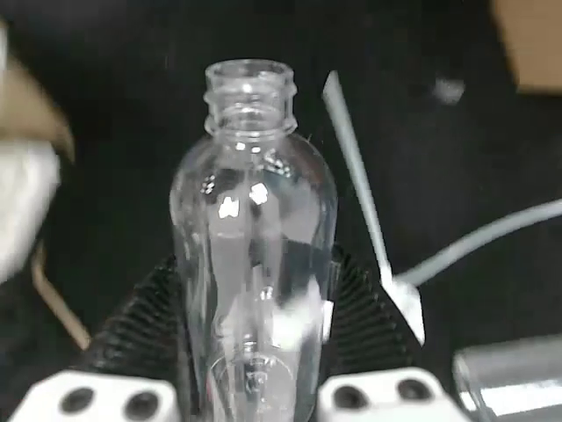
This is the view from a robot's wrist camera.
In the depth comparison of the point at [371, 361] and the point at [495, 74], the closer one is the point at [371, 361].
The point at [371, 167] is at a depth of 0.173 metres.
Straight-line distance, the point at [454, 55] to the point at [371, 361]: 0.131 metres.
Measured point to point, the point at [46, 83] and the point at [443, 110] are 0.166 metres apart.
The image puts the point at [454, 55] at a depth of 0.162 metres.
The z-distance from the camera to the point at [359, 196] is 0.176 metres.
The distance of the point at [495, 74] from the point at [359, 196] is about 0.074 metres.
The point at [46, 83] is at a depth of 0.166 metres.
